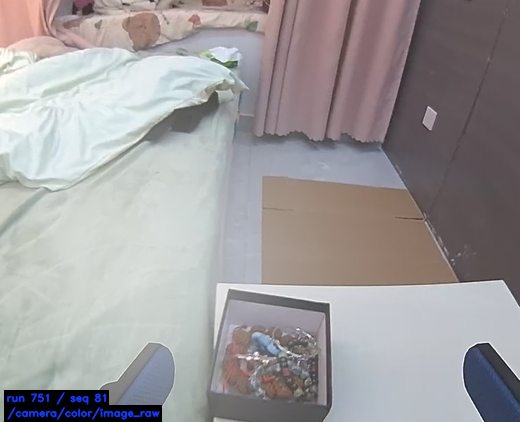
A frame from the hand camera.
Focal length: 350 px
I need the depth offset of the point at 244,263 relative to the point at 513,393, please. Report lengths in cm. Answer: 101.7cm
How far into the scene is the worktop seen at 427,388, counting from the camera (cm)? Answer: 30.9cm
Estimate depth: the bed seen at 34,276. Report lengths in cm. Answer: 39.7cm
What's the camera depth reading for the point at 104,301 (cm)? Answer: 38.2cm
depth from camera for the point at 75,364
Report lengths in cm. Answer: 30.8cm
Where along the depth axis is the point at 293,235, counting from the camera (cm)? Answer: 120.9cm
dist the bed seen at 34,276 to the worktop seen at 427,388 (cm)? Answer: 51.5cm
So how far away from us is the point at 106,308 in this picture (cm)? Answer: 37.3cm
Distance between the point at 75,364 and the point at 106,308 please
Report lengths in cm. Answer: 8.2cm
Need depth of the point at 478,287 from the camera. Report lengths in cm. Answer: 43.6cm
